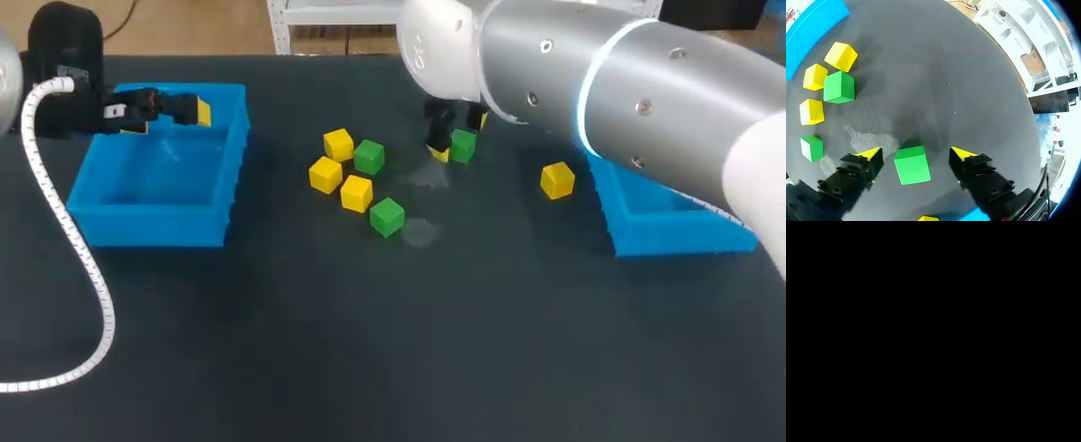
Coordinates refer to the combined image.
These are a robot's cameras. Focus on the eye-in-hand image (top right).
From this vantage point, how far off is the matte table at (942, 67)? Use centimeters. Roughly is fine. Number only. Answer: 12
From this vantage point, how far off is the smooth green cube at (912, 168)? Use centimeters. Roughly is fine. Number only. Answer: 8
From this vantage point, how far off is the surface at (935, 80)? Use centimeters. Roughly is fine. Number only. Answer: 12
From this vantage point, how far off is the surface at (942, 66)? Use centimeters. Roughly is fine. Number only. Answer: 12
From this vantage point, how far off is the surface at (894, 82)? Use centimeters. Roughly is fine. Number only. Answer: 11
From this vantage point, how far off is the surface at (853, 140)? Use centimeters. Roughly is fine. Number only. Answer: 10
